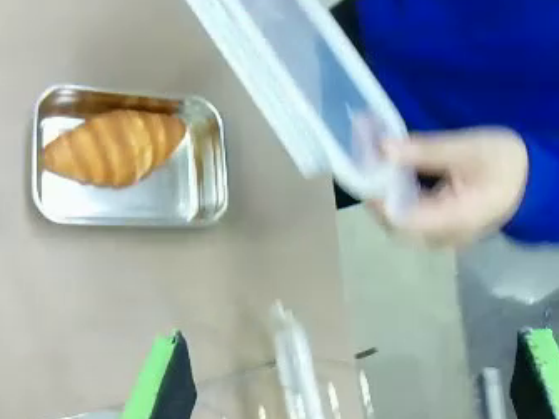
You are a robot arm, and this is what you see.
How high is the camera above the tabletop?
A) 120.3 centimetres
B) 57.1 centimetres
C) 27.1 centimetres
B
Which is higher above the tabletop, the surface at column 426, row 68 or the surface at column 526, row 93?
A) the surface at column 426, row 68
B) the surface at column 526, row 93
B
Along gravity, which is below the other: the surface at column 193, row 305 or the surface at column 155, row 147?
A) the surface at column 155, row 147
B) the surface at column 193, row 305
B
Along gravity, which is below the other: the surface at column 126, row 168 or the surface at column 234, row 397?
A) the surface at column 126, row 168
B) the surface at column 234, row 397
B
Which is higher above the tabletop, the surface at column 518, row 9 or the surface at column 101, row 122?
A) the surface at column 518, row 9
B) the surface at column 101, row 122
A
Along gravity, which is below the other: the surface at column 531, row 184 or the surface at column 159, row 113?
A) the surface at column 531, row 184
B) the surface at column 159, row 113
B
